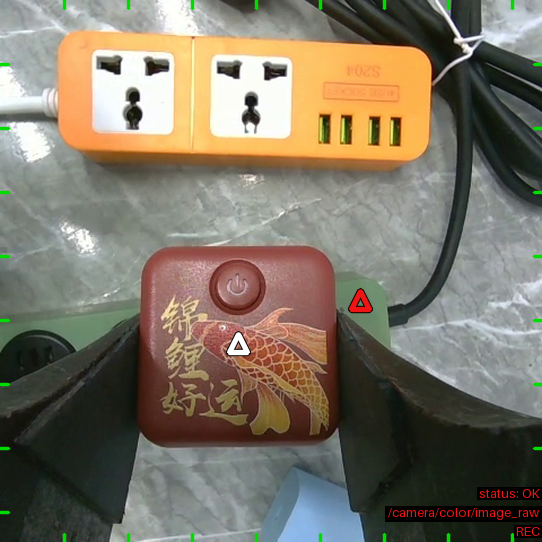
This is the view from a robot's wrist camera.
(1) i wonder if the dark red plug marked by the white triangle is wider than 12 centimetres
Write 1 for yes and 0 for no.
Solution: 0
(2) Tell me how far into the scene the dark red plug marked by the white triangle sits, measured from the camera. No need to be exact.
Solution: Approximately 12 centimetres.
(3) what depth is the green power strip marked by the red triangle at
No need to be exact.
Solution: Approximately 20 centimetres.
